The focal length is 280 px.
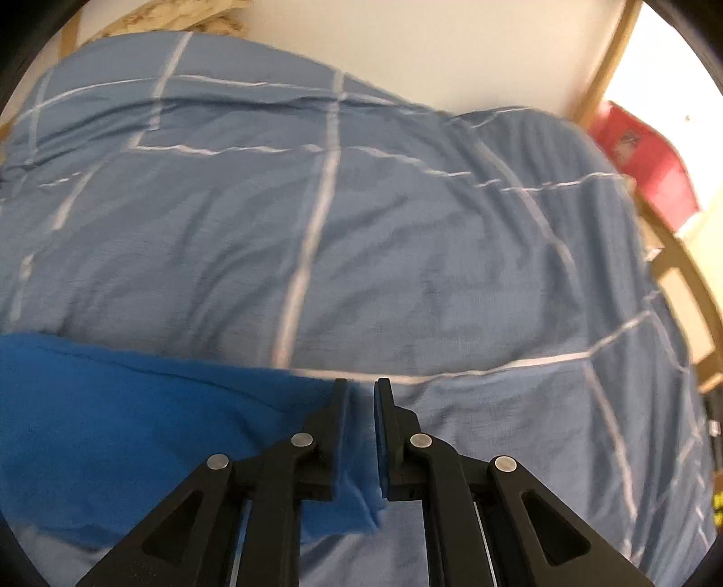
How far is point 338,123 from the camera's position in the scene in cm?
39.9

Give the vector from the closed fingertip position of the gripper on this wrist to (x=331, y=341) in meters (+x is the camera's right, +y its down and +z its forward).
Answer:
(-0.024, -0.015, 0.060)

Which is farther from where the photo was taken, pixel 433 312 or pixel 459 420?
pixel 433 312

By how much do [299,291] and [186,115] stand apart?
1.346ft

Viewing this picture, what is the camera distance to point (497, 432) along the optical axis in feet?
0.572

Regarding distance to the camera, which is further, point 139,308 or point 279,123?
point 279,123

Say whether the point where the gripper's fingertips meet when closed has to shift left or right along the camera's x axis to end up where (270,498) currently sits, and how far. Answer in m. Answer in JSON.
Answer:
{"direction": "left", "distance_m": 0.024}

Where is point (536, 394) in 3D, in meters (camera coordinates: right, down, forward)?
(0.144, 0.070, 0.195)

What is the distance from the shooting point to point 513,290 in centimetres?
25.2

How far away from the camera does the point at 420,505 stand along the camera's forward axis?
0.141 m

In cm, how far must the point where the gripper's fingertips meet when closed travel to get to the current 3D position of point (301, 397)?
3.7

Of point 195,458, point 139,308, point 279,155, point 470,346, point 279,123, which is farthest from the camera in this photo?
point 279,123

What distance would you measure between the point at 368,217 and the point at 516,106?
706mm

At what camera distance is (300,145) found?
32.5 centimetres

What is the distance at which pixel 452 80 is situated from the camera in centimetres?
55.3

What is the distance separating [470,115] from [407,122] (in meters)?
0.269

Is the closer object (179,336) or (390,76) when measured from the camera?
(179,336)

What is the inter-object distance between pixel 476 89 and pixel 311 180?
71.4 centimetres

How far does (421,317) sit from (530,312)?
0.124 metres

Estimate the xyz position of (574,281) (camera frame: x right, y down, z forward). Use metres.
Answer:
(0.268, -0.038, 0.282)

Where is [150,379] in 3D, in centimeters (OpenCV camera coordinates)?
(-11.6, 3.8, 11.5)

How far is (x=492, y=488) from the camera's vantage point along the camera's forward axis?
6.1 cm

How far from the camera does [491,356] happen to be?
0.688 feet

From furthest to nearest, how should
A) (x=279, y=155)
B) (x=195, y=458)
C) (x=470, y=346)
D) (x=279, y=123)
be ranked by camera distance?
(x=279, y=123)
(x=279, y=155)
(x=470, y=346)
(x=195, y=458)

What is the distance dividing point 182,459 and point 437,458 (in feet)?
0.394

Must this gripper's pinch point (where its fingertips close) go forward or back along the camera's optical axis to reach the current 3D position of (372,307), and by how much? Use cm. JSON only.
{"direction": "forward", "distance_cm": 7.9}

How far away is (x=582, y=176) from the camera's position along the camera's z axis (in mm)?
391
